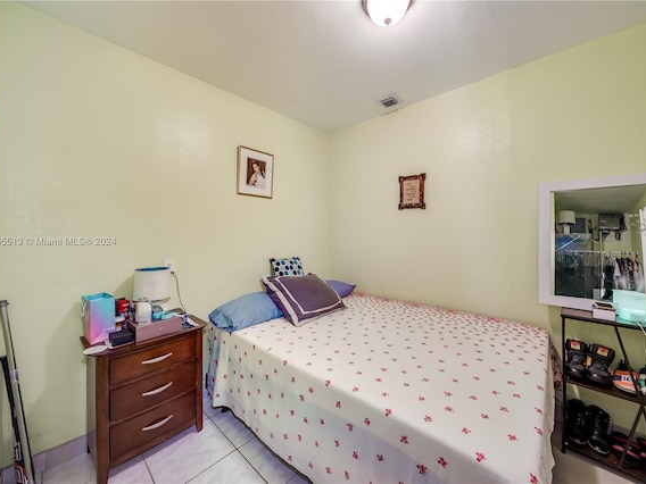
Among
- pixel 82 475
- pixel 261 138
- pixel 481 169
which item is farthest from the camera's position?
pixel 261 138

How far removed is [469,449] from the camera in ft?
2.56

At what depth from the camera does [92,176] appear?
1.65 meters

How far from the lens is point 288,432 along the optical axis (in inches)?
52.7

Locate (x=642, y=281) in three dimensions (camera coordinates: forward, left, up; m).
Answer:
(1.41, -1.90, -0.23)

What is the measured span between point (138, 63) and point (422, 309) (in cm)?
285

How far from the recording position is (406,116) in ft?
8.02

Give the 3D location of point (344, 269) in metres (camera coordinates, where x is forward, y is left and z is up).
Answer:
(3.04, -0.27, -0.33)

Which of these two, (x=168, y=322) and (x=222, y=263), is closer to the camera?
(x=168, y=322)

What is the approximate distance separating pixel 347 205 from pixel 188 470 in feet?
8.32

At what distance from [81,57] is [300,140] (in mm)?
1737

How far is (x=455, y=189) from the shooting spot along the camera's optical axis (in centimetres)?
216

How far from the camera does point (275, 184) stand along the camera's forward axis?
262 cm

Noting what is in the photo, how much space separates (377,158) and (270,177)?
45.2 inches

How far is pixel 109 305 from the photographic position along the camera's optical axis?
1.51m

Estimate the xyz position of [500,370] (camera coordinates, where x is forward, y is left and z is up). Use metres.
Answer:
(1.19, -0.87, -0.63)

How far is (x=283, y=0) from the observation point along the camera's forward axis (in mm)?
1367

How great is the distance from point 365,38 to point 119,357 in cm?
233

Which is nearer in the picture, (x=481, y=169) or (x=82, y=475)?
(x=82, y=475)

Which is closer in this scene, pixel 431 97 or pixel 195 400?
pixel 195 400

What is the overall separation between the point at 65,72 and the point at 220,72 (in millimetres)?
892

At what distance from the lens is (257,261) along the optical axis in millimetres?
2477

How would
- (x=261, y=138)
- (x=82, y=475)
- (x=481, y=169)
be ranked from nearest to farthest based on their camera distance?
(x=82, y=475)
(x=481, y=169)
(x=261, y=138)
